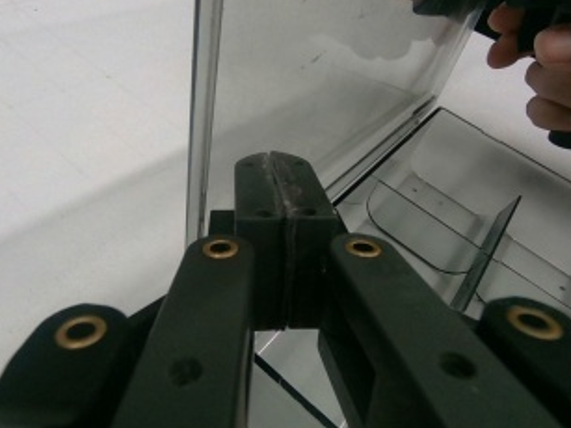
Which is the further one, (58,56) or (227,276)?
(58,56)

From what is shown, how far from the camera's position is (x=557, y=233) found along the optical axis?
0.750ft

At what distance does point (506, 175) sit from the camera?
0.23 meters

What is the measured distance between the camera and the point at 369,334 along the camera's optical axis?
2.44 inches

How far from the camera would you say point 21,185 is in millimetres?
169

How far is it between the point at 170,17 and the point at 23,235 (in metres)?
0.23

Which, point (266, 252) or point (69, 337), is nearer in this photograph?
point (69, 337)

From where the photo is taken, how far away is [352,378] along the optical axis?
2.93 inches

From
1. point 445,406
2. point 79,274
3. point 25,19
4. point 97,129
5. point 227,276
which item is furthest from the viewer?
point 25,19

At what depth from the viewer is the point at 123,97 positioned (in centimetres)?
23.0

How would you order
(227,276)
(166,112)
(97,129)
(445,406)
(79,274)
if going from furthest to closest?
1. (166,112)
2. (97,129)
3. (79,274)
4. (227,276)
5. (445,406)

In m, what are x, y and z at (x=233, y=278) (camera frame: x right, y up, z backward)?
(-0.009, -0.011, -0.070)

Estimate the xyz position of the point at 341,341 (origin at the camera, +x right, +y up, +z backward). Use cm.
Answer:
(1.1, -2.5, -8.0)

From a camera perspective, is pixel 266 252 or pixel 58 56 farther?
pixel 58 56

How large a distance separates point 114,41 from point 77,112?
0.08 metres

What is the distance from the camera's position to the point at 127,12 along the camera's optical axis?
0.979 feet

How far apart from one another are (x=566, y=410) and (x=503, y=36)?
0.23 meters

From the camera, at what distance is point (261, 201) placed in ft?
0.29

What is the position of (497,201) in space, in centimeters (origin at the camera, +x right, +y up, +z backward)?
(11.9, 0.7, -23.9)

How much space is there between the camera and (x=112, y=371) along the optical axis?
5.4cm

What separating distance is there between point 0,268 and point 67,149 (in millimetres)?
72

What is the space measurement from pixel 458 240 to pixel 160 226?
0.16m

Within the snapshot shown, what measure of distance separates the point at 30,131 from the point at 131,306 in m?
0.11
